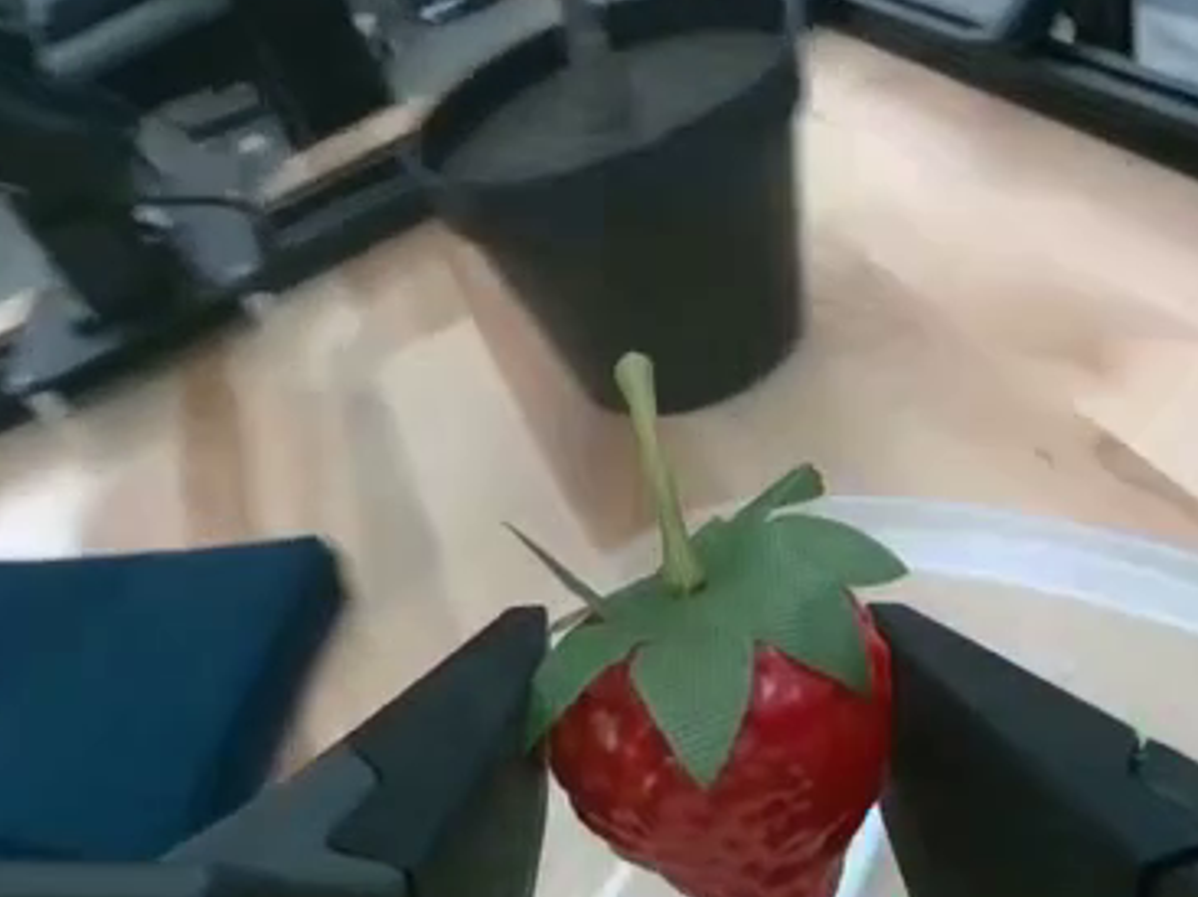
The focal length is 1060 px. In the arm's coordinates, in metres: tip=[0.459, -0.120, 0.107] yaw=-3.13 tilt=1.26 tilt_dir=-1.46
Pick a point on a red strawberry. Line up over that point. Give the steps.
Red strawberry: pixel (719, 748)
Spot straight below the gripper: (708, 642)
Error right in the picture ≈ 0.002 m
Error up in the picture ≈ -0.021 m
Picture right, in the arm's axes = (cos(yaw), sin(yaw)) = (cos(-3.13), sin(-3.13)) = (-1.000, -0.012)
Picture up, in the arm's axes = (-sin(yaw), cos(yaw)) = (0.012, -1.000)
Move = error right · picture right + error up · picture up = 0.002 · (-1.000, -0.012) + (-0.021) · (0.012, -1.000) = (-0.002, 0.021) m
Target = tip + move = (0.459, -0.120) + (-0.002, 0.021) = (0.457, -0.099) m
Length of the move = √((-0.002)² + 0.021²) = 0.021 m
Lined up already (within 0.02 m)? 0.021 ≥ 0.02, so no
